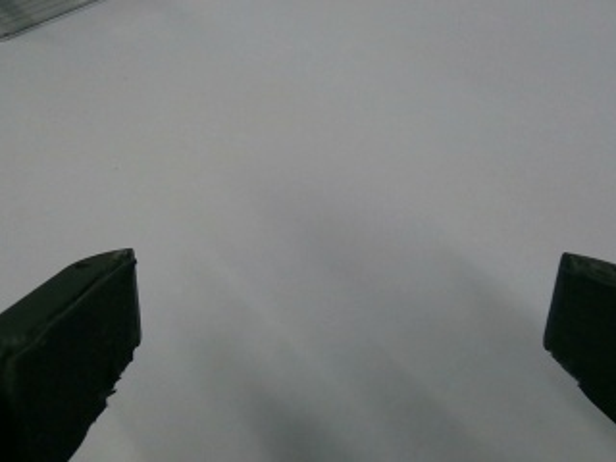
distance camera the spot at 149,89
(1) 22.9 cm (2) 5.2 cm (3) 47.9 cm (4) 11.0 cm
(1) 22.9 cm
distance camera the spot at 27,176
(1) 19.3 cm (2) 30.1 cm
(1) 19.3 cm
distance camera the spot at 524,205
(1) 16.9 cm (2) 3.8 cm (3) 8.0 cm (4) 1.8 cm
(1) 16.9 cm
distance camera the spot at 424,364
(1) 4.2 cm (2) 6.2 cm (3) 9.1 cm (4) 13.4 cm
(4) 13.4 cm
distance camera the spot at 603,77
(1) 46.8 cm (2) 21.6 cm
(2) 21.6 cm
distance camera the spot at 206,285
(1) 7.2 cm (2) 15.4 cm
(2) 15.4 cm
